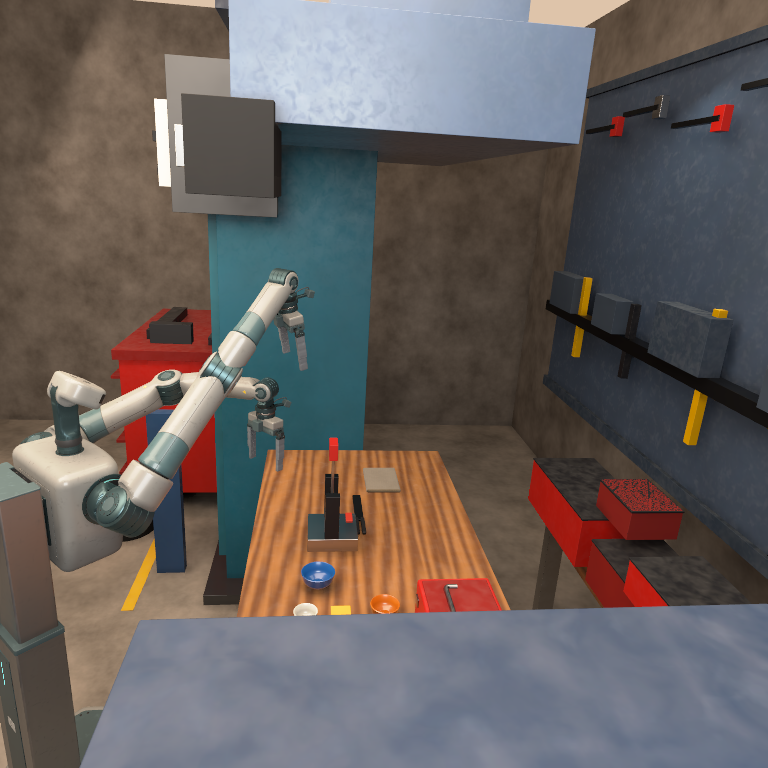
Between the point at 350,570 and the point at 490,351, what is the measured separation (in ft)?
12.264

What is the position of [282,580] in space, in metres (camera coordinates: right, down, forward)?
(-0.334, 0.647, 1.958)

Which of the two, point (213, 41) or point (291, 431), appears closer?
point (291, 431)

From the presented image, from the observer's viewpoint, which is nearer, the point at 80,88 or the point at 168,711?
the point at 168,711

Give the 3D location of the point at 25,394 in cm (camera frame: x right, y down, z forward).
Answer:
(-310.4, 9.1, 514.7)

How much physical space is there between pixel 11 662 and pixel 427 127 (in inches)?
71.59

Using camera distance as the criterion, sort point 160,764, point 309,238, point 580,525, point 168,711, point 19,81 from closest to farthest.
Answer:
1. point 160,764
2. point 168,711
3. point 580,525
4. point 309,238
5. point 19,81

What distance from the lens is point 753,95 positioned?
2387 mm

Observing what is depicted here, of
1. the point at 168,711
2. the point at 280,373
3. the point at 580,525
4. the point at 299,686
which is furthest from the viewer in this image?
the point at 280,373

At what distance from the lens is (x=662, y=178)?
3003mm

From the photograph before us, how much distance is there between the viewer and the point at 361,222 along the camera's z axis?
8.827 ft

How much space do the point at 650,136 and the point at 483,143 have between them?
1700 millimetres

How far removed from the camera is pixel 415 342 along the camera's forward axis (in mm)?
5375

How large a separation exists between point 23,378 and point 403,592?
453.1cm

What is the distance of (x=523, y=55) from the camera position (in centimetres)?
165.6

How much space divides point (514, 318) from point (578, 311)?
5.535 ft

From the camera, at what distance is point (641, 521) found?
2.163 metres

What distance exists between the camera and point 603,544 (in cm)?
221.9

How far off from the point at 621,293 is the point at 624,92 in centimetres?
115.0

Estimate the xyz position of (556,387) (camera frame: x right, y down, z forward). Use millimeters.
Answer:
(1221, 25, 4207)

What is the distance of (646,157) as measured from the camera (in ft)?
10.346

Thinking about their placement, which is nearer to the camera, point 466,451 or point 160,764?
point 160,764

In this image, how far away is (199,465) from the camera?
147.96 inches
